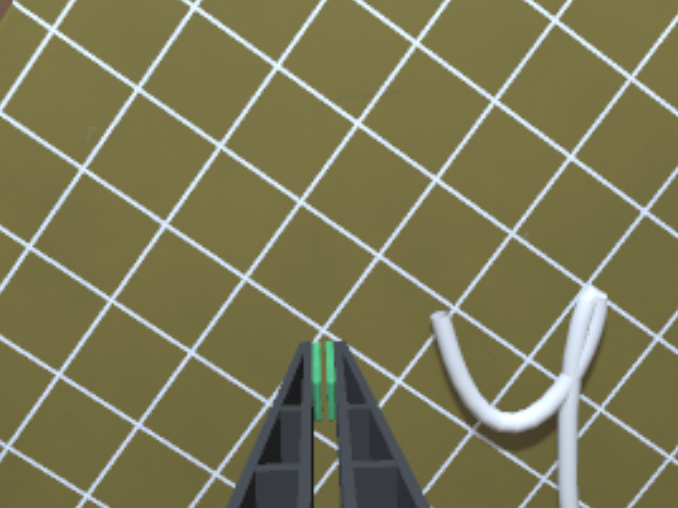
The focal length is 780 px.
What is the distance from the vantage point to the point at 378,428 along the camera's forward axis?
11.5cm

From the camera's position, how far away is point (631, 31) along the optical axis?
221mm

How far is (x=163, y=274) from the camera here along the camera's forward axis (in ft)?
0.78

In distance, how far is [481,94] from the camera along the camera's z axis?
22.5cm

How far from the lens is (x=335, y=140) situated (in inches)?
8.94
